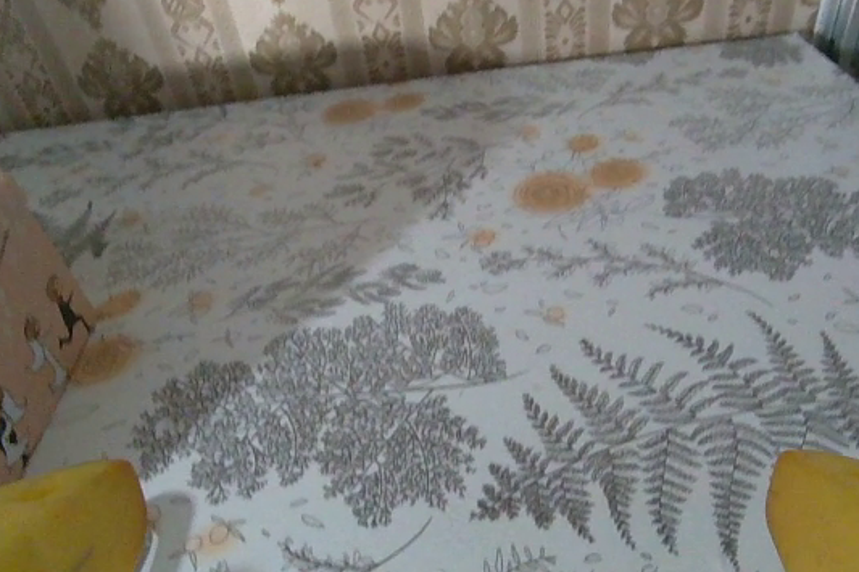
- How far is the pink box located at (12,318) laterally from where the fingertips are?
- 177mm left
- How far must the jaws travel forward to reach the level of the pink box located at (12,318)?
- 149mm
